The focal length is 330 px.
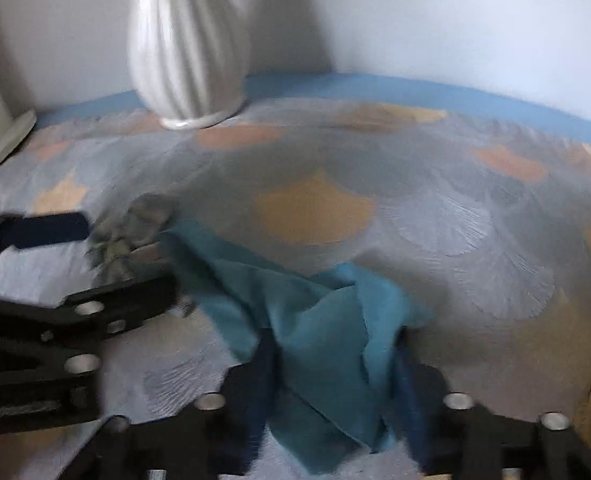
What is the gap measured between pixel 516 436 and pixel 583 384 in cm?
8.9

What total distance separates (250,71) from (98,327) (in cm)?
28.9

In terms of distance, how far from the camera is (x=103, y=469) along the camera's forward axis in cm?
5.3

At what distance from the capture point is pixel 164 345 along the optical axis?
13.2cm

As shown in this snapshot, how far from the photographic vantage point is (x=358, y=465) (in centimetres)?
9.7

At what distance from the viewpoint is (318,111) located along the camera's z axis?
24.8 centimetres

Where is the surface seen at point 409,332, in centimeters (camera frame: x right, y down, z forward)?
(4.7, 3.8, 12.7)

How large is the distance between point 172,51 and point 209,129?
69 millimetres

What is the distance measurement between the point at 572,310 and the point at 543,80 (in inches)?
10.17

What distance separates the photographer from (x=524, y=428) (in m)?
0.060

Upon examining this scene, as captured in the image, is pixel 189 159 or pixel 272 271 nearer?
pixel 272 271

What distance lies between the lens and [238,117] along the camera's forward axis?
25.0cm

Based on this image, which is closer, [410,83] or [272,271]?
[272,271]

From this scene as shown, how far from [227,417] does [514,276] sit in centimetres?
14.6

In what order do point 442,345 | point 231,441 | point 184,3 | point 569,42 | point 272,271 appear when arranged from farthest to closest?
1. point 569,42
2. point 184,3
3. point 272,271
4. point 442,345
5. point 231,441

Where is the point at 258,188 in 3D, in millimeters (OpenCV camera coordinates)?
(-21, -30, 188)

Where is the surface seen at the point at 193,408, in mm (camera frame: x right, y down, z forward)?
(-28, 45, 78)

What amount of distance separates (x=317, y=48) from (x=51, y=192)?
0.873 ft

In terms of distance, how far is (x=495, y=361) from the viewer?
11.5 centimetres

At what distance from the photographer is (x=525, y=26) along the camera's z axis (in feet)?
0.664

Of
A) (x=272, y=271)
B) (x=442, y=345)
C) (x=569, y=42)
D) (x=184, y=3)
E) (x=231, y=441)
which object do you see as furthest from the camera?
(x=569, y=42)

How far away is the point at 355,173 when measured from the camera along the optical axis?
0.192 metres

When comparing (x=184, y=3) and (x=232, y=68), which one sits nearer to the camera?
(x=184, y=3)
